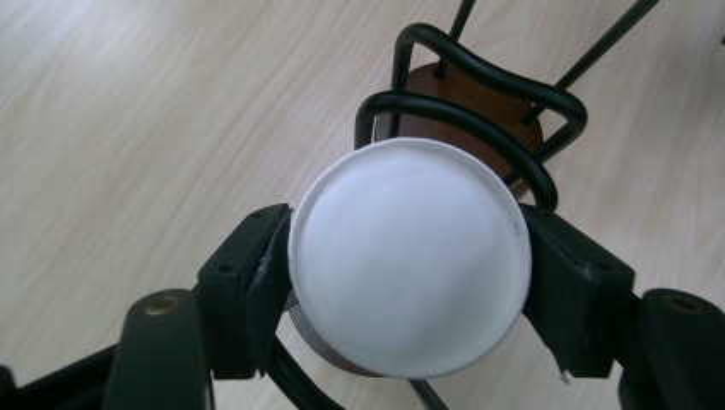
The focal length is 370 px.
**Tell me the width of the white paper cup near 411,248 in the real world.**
0.051m.

